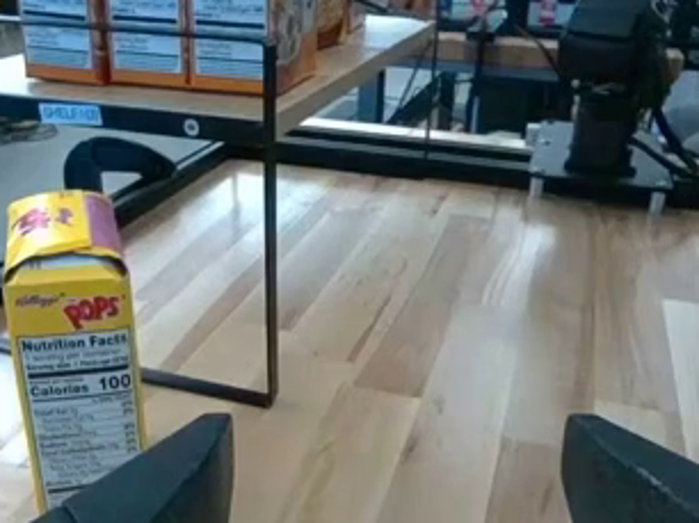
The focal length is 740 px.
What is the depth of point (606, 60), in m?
0.633
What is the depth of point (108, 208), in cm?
28.6
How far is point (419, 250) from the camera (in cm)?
57.7
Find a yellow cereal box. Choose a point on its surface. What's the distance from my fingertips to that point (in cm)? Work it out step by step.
Where the fingertips would meet: at (409, 451), depth ≈ 11.0 cm
Yellow cereal box: at (65, 284), depth ≈ 23.9 cm
Ahead = object depth - fingertip depth = 23.9 - 11.0 = 12.9 cm
Right of the fingertips ≈ -9.9 cm
Down from the fingertips ≈ -3.1 cm
Straight-line distance = √(ahead² + right² + down²) = √(12.9² + (-9.9)² + (-3.1)²) = 16.6 cm
